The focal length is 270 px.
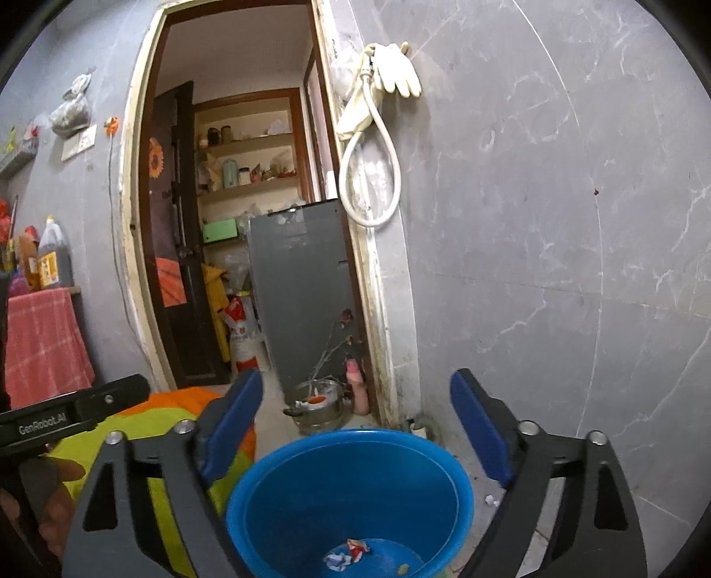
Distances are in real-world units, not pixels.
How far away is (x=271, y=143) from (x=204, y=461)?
222.8 cm

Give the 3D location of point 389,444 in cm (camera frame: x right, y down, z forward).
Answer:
(5.1, 20.2, 33.4)

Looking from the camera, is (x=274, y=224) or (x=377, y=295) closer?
(x=377, y=295)

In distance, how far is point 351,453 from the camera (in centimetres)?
34.9

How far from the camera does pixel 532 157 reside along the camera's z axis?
31.9 centimetres

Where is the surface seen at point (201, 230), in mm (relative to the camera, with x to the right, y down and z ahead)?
(-981, -431, 1535)

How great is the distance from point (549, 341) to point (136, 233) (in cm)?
103.8

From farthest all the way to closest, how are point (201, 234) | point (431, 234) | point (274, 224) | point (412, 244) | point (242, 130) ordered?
point (242, 130)
point (201, 234)
point (274, 224)
point (412, 244)
point (431, 234)

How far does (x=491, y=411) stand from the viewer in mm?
78

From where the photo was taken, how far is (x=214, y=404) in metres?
0.084

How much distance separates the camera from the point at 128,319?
0.602m

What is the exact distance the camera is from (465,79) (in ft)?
1.229

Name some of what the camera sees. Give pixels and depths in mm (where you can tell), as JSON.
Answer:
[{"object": "small yellowish scrap", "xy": [403, 567]}, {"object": "crumpled red-and-white wrapper", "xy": [350, 548]}, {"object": "bucket", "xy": [350, 484], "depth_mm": 353}]

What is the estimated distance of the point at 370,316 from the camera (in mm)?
840

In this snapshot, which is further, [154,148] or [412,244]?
[154,148]

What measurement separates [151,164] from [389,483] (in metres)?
1.789

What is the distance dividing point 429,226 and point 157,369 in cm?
88.0

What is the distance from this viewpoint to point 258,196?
1.874 meters
